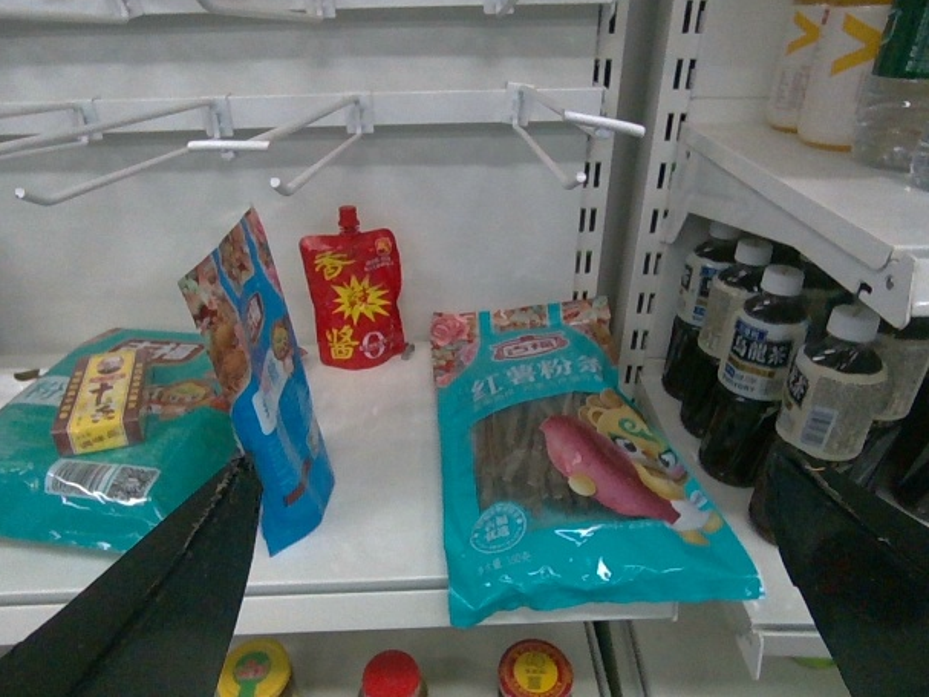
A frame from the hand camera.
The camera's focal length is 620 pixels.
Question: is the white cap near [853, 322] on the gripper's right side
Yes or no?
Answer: yes

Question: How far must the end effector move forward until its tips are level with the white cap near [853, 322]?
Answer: 308 mm or so.

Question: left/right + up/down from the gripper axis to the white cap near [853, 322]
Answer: Move the gripper 281 mm right and 140 mm down.

